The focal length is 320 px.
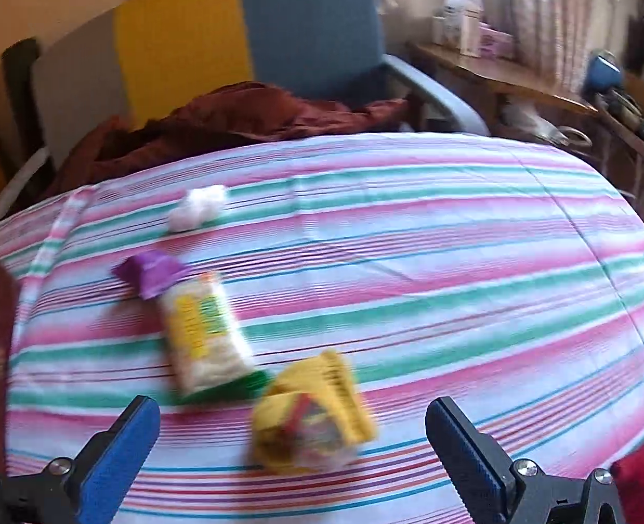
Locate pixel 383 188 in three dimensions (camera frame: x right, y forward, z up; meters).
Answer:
(0.067, 0.337, 0.081)

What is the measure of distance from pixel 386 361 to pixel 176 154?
1.530 ft

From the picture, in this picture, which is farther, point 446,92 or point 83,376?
point 446,92

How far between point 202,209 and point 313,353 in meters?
0.177

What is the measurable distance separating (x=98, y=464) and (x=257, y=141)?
1.509ft

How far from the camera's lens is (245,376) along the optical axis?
187 millimetres

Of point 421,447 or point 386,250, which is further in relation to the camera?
point 386,250

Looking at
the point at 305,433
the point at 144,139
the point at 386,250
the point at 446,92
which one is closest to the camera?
the point at 305,433

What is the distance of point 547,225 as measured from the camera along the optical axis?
299 mm

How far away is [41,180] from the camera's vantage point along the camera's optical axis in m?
0.773

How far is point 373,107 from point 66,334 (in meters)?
0.582

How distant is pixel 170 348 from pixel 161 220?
168 millimetres

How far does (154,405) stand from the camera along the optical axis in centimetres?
9.5

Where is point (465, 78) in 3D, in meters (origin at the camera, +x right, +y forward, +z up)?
(0.403, 0.714, 0.515)

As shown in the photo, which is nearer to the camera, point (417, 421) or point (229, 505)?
point (229, 505)

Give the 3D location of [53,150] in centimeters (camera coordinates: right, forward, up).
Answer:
(-90.1, 76.4, 43.2)

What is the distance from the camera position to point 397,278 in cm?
25.5

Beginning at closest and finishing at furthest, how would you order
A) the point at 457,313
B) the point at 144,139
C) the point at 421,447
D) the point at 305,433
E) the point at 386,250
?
1. the point at 305,433
2. the point at 421,447
3. the point at 457,313
4. the point at 386,250
5. the point at 144,139

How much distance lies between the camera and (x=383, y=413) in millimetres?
180

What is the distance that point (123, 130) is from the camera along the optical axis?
51.0cm

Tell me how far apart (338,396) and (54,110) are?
3.879 feet

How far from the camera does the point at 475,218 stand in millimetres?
303

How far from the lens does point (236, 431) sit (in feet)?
0.566
